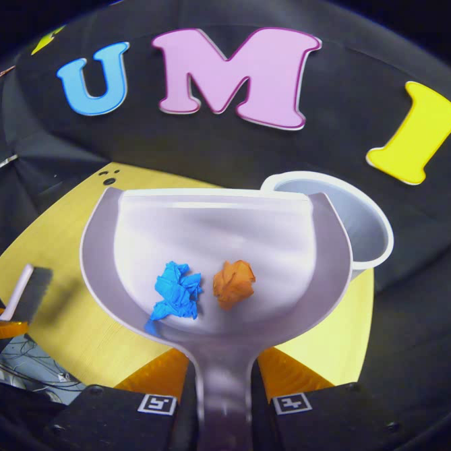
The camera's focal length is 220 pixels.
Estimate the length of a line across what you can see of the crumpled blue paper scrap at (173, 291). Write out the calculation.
Actual size ≈ 3.5 cm
Edges: (155, 289), (199, 295)
Size in the image = √((199 - 155)² + (295 - 289)²) = 44 px
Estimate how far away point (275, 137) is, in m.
0.419
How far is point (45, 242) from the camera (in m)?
0.540
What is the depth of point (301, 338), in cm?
38.2
